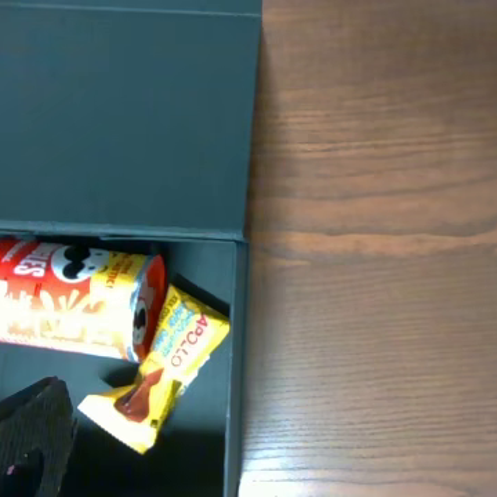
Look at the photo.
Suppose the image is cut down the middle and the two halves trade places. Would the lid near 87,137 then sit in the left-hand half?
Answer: No
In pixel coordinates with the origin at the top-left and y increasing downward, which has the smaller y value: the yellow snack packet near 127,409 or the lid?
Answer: The lid
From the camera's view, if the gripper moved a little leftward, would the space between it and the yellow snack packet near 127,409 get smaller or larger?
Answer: Smaller
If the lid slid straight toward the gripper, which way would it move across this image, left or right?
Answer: Right
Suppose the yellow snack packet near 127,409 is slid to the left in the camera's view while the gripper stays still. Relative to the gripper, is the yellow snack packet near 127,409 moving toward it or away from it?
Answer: Away from it
